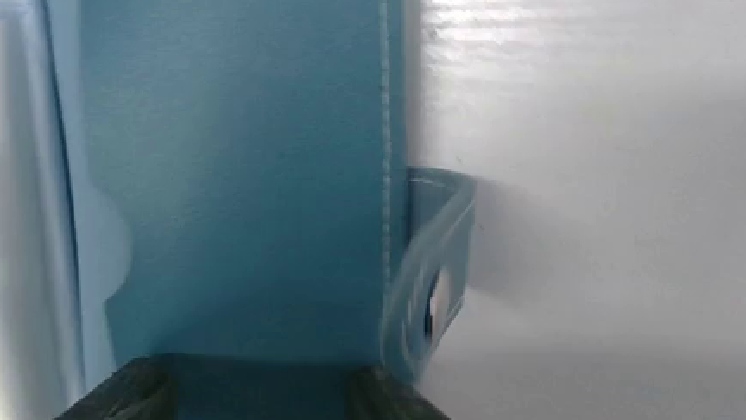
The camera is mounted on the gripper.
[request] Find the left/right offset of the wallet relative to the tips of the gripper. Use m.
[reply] Around 0.031 m to the left.
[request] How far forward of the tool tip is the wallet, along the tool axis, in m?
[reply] 0.022 m forward.
